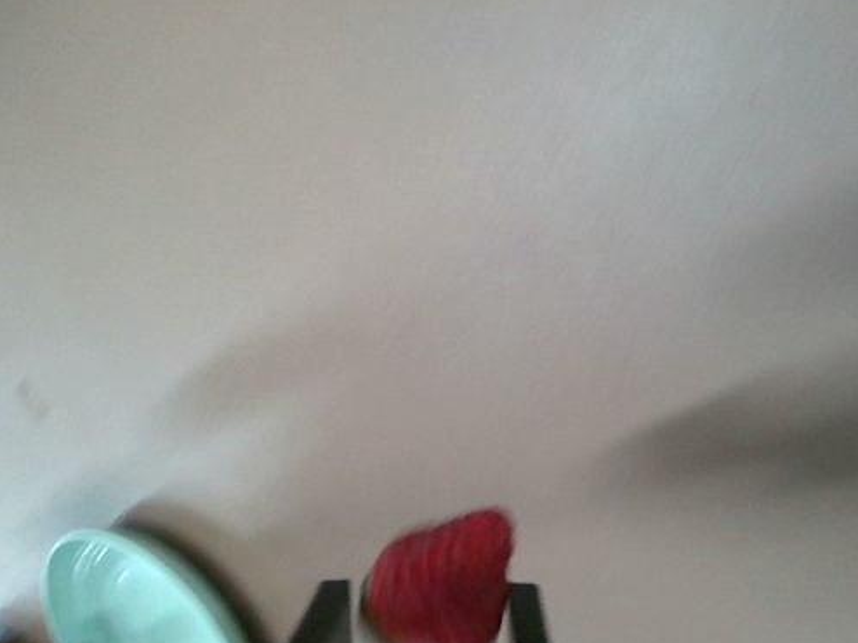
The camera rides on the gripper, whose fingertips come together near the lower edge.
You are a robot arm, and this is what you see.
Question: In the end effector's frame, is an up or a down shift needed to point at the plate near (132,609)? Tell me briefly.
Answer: Move the gripper down.

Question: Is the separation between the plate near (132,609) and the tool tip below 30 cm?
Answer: no

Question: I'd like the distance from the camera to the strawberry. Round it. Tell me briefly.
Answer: I'd estimate 14 cm.

